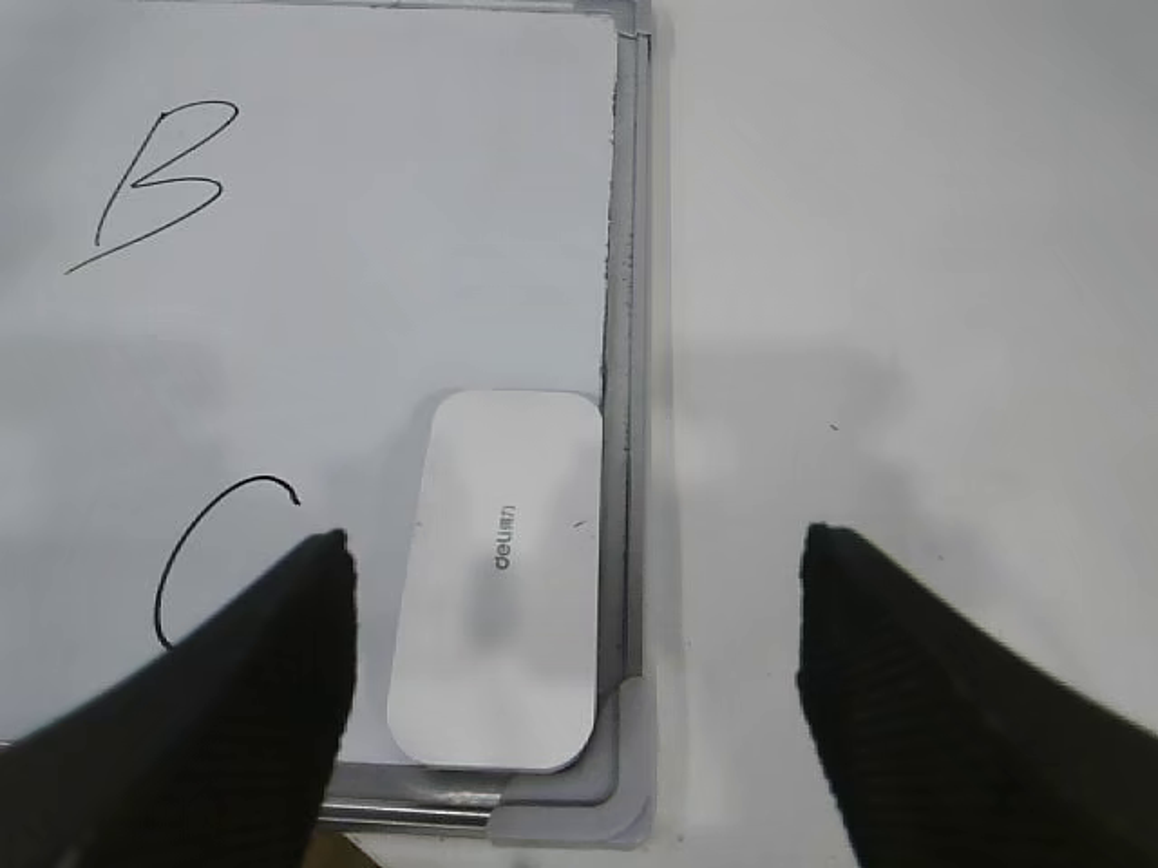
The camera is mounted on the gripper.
Figure out the length of the eraser. (in inches) Roughly is fine. Leave out the unit.
Answer: 5
Exceeds 2 in in width: the eraser? (yes/no)
Answer: yes
What's the depth to the eraser (inches)? Roughly is fine. Leave out the unit.
Answer: 11
